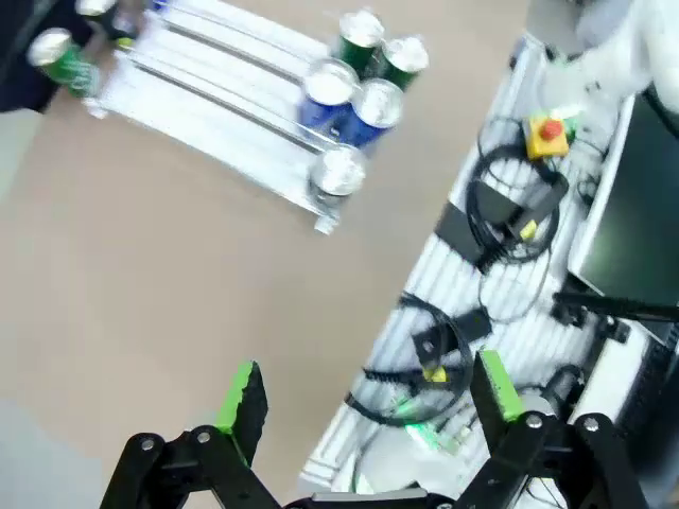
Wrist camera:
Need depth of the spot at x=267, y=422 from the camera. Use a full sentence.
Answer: The camera sees the spot at x=267, y=422 at a depth of 497 millimeters.
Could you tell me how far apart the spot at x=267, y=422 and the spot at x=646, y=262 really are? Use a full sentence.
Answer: Taking depth into account, the spot at x=267, y=422 and the spot at x=646, y=262 are 838 millimeters apart.
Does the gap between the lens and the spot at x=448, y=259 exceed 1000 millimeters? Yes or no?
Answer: no
